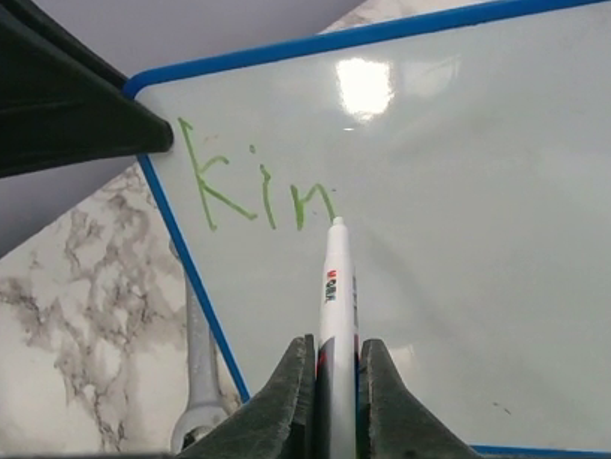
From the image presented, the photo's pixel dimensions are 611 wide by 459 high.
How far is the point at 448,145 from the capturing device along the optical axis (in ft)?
0.71

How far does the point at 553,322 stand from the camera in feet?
0.77

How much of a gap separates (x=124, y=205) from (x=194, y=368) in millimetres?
228

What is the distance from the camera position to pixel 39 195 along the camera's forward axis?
2.102 ft

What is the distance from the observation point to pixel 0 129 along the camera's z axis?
24.1 cm

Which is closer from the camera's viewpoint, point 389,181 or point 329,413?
point 329,413

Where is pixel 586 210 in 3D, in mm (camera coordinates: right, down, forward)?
(105, -8, 209)

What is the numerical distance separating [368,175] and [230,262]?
0.08m

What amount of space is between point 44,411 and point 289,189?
316 mm

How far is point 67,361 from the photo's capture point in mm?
477

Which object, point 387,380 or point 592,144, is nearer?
point 387,380

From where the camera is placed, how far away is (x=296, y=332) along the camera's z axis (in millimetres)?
288

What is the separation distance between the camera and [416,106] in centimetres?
21.5

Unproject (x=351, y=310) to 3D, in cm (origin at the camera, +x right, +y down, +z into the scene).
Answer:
(1.3, 2.2, 15.6)

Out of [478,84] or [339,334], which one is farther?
[478,84]

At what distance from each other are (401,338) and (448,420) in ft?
0.18

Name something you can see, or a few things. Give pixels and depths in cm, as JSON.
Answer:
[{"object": "white marker", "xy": [333, 293], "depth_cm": 16.1}]

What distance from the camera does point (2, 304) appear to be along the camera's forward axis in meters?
0.56
